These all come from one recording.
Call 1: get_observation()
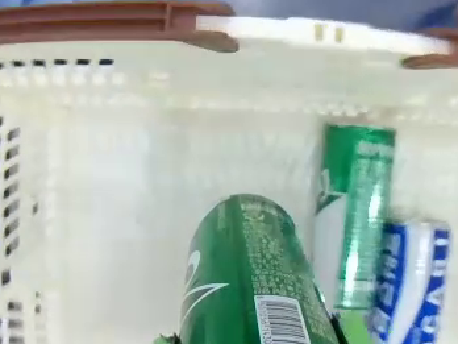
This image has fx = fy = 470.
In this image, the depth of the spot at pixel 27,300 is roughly 299 millimeters.
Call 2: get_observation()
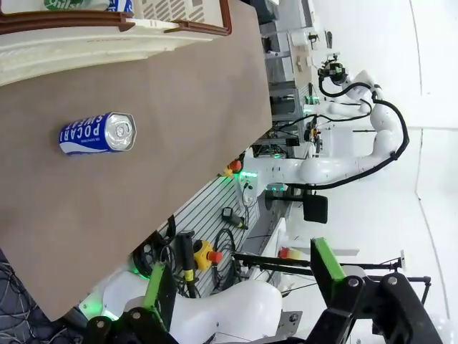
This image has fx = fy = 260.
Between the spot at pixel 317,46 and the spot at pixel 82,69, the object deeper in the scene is the spot at pixel 317,46.
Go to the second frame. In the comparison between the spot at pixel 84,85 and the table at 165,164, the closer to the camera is the spot at pixel 84,85.
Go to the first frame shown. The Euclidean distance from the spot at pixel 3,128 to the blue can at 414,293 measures 292 millimeters.
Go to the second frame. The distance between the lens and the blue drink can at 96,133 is 280 millimeters.
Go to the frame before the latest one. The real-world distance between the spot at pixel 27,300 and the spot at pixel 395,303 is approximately 257 millimeters.
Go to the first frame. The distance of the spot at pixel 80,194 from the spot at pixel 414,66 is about 261 millimeters.
